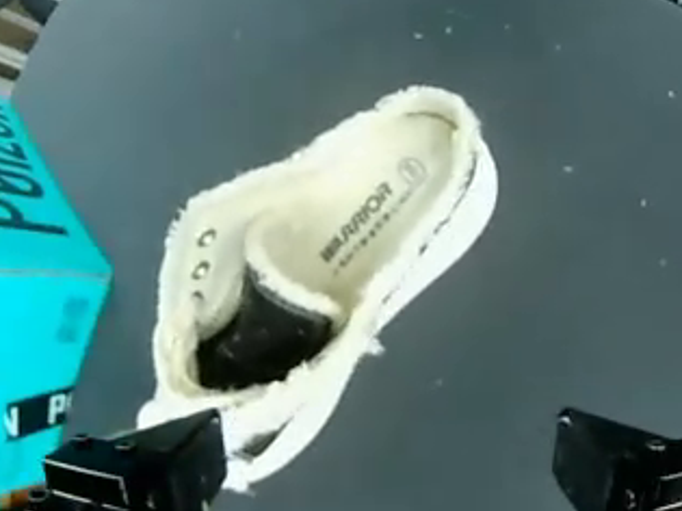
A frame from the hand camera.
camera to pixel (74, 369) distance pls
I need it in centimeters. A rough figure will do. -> About 35 cm
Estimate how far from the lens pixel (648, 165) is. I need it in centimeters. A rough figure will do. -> About 20 cm
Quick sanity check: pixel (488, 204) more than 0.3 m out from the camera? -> No
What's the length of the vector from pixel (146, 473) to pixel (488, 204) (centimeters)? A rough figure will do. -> About 20 cm
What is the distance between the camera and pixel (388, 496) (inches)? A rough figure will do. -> About 9 in
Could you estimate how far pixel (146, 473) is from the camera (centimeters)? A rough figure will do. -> About 7 cm
